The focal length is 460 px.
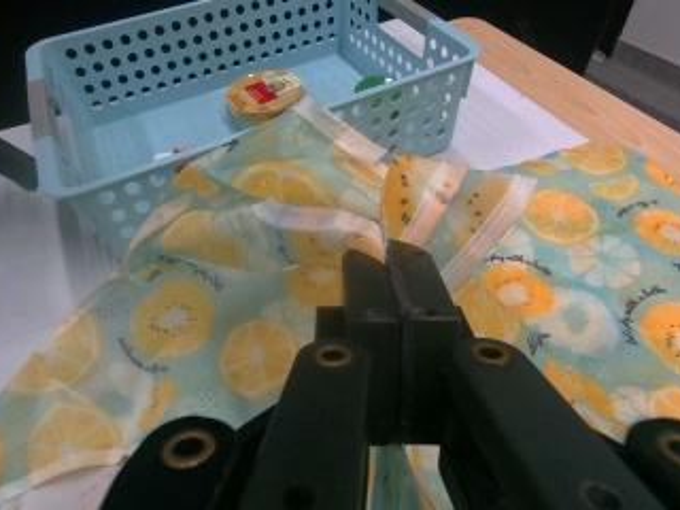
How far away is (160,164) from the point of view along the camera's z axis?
0.855 feet

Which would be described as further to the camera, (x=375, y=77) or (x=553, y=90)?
(x=553, y=90)

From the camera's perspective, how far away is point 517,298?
282 mm

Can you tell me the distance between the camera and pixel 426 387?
81mm

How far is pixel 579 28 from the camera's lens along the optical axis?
124.7cm

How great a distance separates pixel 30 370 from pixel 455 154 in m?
0.325

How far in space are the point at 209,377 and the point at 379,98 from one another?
0.671ft

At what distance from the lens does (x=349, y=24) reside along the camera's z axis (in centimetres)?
46.0

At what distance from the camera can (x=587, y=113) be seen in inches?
17.10

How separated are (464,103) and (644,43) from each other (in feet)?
5.184

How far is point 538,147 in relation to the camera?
0.379 metres

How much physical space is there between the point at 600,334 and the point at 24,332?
35.0cm

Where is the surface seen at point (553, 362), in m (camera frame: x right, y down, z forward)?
(0.118, 0.059, 0.254)

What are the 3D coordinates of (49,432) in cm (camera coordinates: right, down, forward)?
(-15.0, 9.2, 23.7)

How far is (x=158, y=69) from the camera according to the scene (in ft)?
1.389

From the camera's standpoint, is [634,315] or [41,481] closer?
[41,481]

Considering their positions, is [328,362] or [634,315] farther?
[634,315]

